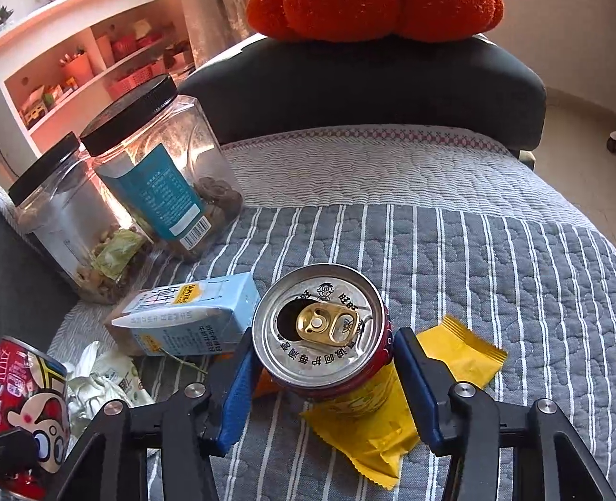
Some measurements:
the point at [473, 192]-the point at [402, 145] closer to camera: The point at [473, 192]
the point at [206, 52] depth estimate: 86.3 cm
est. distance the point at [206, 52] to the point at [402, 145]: 96.4 cm
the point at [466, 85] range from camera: 27.3 cm
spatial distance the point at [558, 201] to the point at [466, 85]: 17.3 cm
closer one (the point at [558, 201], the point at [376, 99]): The point at [558, 201]
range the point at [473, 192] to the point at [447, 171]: 3.9 cm
